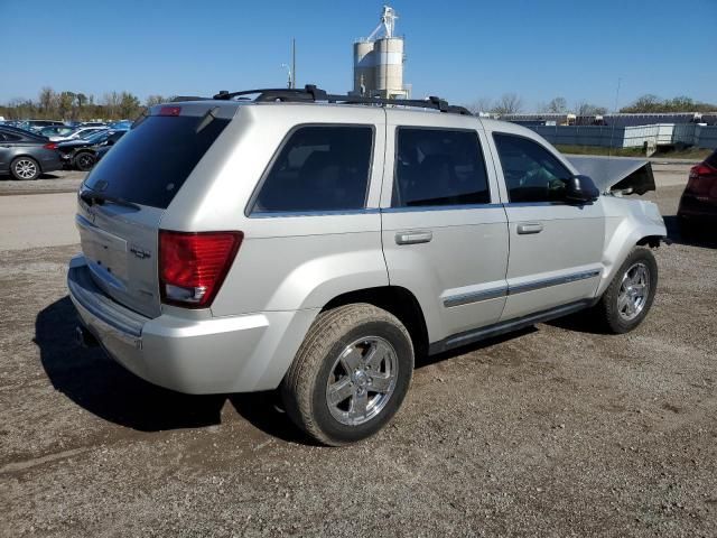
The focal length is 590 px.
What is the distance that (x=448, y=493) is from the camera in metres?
2.89

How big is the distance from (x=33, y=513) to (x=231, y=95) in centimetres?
246

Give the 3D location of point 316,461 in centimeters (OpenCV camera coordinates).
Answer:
(-22, 102, 315)

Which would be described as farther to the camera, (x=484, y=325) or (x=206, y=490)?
(x=484, y=325)

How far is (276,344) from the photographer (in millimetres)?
2883

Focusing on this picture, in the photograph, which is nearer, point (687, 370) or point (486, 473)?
point (486, 473)

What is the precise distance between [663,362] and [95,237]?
4.14 metres

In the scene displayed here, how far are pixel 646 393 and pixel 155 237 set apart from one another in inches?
131

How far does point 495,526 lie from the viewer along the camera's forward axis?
2668 mm

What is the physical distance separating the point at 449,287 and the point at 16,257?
6.09m

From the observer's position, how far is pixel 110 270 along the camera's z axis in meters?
3.16

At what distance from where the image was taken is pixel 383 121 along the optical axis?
132 inches

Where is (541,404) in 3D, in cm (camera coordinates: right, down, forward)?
(119, 88, 386)

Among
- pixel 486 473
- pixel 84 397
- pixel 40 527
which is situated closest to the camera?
pixel 40 527

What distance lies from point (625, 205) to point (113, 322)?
403cm

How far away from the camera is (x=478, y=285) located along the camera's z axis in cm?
376

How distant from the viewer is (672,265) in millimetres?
7836

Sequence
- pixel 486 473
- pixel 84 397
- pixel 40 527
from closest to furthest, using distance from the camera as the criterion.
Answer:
1. pixel 40 527
2. pixel 486 473
3. pixel 84 397

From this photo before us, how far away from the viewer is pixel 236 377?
285 cm

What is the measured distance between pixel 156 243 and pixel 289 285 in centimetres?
64

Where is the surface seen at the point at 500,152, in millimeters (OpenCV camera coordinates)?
(952, -779, 3979)

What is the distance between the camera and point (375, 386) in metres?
3.36

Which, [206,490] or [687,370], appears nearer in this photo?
[206,490]
